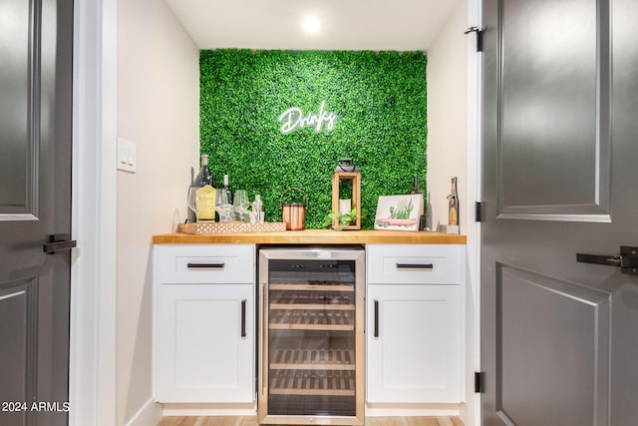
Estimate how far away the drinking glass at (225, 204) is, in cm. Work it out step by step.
Edges: (223, 187), (227, 222)
Physical span ≈ 23.8 cm
Span in pixels = √((227 − 223)² + (222 − 187)²) = 35 px
Focal length ≈ 350 px
Depth = focal length × physical span ÷ span in pixels = 350 × 23.8 ÷ 35 = 238.0 cm
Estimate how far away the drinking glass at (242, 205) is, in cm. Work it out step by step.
Edges: (241, 189), (241, 221)
Physical span ≈ 22.0 cm
Span in pixels = 221 − 189 = 32 px
Depth = focal length × physical span ÷ span in pixels = 350 × 22.0 ÷ 32 = 240.6 cm
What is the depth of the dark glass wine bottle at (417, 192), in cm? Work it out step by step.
Edges: (414, 174), (424, 228)
Physical span ≈ 38.3 cm
Span in pixels = √((424 − 414)² + (228 − 174)²) = 55 px
Depth = focal length × physical span ÷ span in pixels = 350 × 38.3 ÷ 55 = 243.7 cm
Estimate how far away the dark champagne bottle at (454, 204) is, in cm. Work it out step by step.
Edges: (452, 177), (454, 226)
Physical span ≈ 27.0 cm
Span in pixels = √((454 − 452)² + (226 − 177)²) = 49 px
Depth = focal length × physical span ÷ span in pixels = 350 × 27.0 ÷ 49 = 192.9 cm
